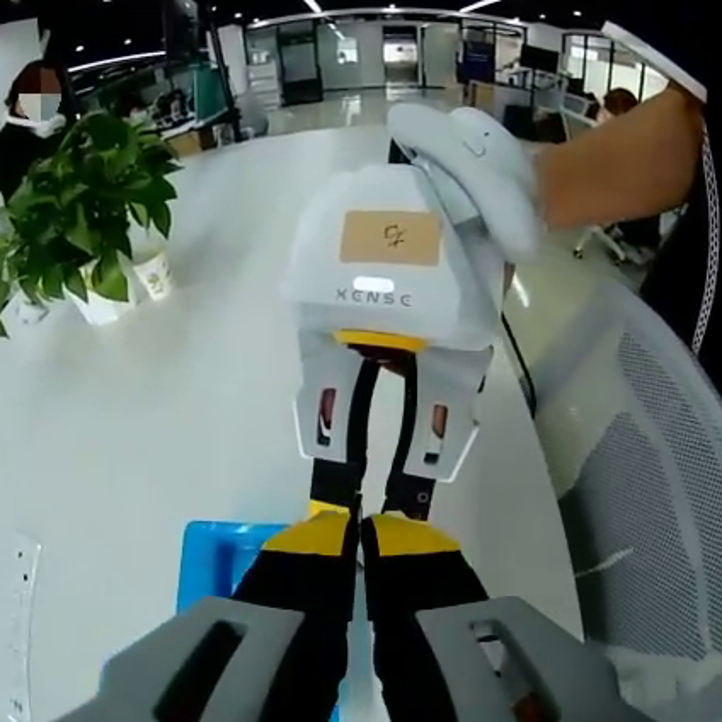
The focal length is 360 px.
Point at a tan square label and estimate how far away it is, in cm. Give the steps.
Position in the image: (406, 239)
Edges: (343, 236), (440, 238)
Span in pixels = √((440 − 343)² + (238 − 236)²) = 97 px
Real span ≈ 2.5 cm
Depth = focal length × real span ÷ span in pixels = 360 × 2.5 ÷ 97 = 9.3 cm
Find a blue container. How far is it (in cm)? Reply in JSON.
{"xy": [220, 550], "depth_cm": 27.0}
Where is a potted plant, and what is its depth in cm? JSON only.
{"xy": [57, 240], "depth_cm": 35.6}
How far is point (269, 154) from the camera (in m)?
1.13
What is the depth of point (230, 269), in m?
0.59
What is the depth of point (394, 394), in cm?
38.9
